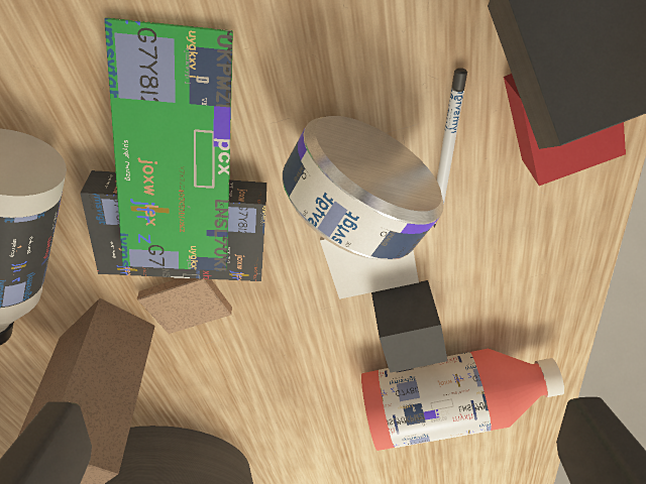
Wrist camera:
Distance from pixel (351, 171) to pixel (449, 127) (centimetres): 8.8cm
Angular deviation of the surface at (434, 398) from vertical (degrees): 31°
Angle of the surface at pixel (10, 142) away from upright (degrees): 0°
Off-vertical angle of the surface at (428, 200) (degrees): 0°
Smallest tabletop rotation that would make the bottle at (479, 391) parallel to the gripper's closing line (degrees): 14°
